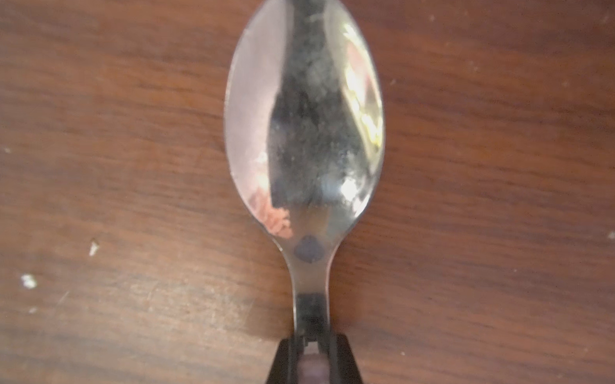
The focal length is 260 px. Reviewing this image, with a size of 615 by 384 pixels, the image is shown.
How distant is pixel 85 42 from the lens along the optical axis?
0.077 metres

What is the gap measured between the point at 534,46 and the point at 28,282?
0.185m

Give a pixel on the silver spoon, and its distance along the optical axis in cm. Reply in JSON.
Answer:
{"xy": [303, 108], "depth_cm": 7.8}

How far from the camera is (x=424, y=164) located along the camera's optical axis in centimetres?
8.8

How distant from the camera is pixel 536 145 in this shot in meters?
0.088

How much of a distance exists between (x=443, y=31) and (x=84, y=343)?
6.38 inches

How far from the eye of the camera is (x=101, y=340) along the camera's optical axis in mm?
98

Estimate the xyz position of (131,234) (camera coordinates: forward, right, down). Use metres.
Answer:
(0.090, -0.062, 0.014)

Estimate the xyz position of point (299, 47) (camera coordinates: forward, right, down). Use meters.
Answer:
(0.076, -0.002, -0.038)

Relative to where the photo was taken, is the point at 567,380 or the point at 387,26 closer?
the point at 387,26

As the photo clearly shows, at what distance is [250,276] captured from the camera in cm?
9.6

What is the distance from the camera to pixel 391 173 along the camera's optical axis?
0.289 ft

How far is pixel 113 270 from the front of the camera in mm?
92

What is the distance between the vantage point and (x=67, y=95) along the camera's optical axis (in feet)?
0.262

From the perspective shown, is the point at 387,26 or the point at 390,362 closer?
the point at 387,26

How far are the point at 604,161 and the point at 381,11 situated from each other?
87 mm

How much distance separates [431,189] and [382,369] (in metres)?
0.070
